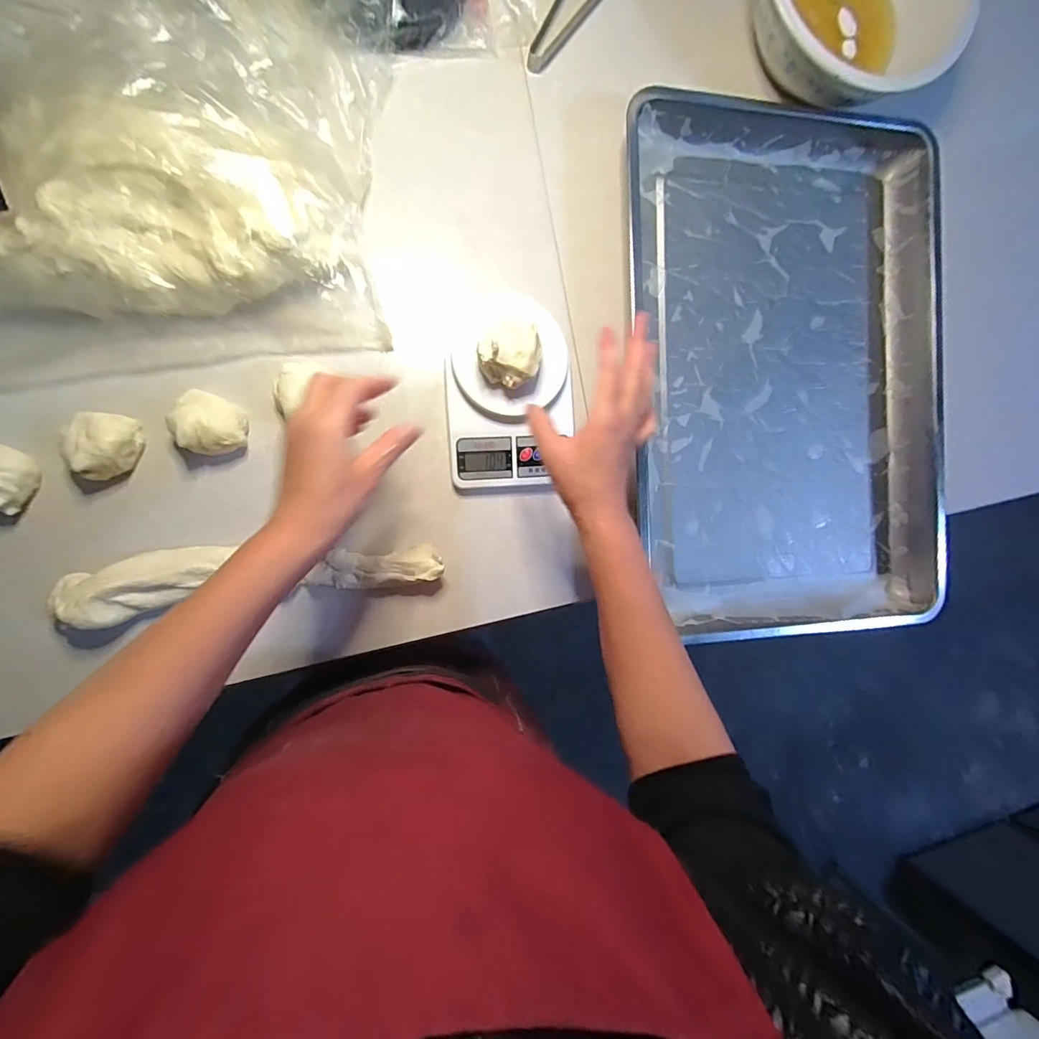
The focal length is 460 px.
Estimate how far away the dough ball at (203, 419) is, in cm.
44.6
